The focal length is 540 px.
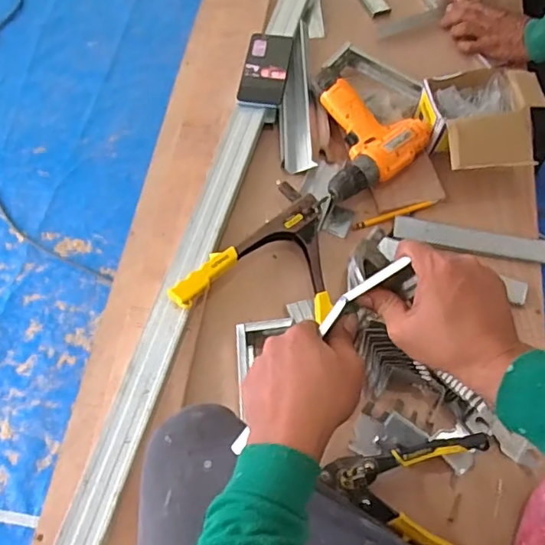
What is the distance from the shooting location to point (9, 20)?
1963 millimetres

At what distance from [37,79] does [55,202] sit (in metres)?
0.570

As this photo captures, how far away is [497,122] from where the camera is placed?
0.801m

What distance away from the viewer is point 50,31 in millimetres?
1970

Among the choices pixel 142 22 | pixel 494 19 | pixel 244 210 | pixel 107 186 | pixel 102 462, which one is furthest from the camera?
pixel 142 22

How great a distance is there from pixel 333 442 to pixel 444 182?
43.4 cm

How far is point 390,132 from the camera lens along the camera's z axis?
822 mm

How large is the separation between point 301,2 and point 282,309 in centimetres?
57.9

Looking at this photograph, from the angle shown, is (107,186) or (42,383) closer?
(42,383)

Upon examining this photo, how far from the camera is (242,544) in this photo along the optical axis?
13.39 inches

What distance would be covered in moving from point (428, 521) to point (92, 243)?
4.112 ft

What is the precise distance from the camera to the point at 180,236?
0.779m

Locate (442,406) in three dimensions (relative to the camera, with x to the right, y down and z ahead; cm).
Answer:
(21.5, 17.0, 68.9)

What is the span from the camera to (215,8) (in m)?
0.988

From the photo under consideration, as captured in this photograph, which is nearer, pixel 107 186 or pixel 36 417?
pixel 36 417

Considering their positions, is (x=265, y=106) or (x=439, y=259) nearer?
(x=439, y=259)

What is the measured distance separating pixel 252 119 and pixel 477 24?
44.2 centimetres

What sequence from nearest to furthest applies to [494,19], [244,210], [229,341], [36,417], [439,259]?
[439,259] → [229,341] → [244,210] → [494,19] → [36,417]

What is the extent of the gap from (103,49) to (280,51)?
127.1cm

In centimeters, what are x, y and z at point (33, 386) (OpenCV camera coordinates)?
(-62.1, 29.5, 141.6)

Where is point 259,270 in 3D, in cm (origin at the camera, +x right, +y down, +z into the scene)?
(-1.9, -0.3, 78.0)

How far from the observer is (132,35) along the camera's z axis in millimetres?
1995

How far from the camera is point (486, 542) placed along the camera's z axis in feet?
2.068
